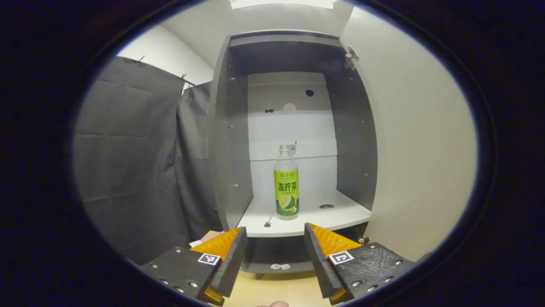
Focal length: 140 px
The tall grey cabinet @ (230, 128) — depth? Don't guess: give N/A if it isn't shown.
Roughly 33.6 cm.
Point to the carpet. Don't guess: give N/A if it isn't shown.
N/A
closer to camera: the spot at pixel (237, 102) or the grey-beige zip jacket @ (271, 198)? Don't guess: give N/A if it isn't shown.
N/A
